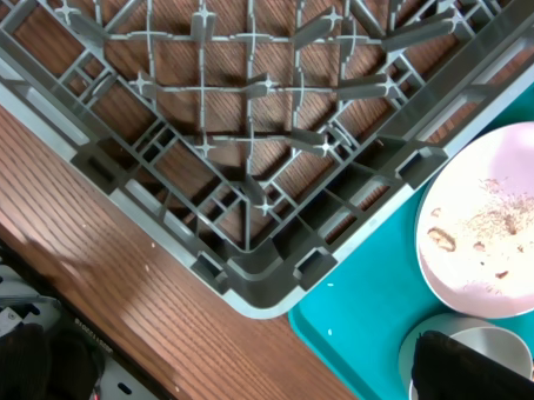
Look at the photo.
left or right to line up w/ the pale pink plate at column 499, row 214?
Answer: right
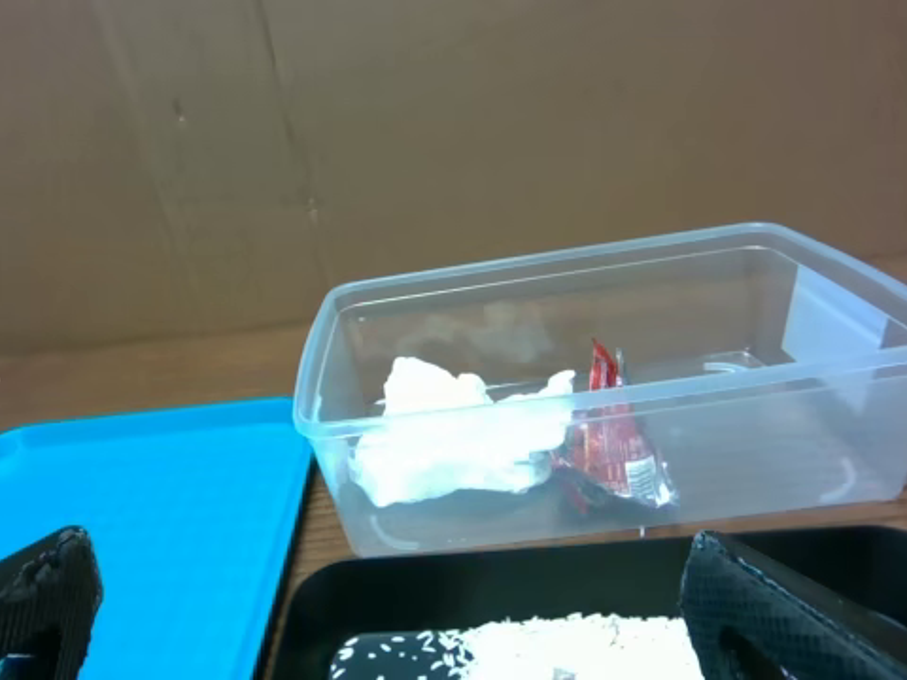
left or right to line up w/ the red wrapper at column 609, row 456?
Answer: right
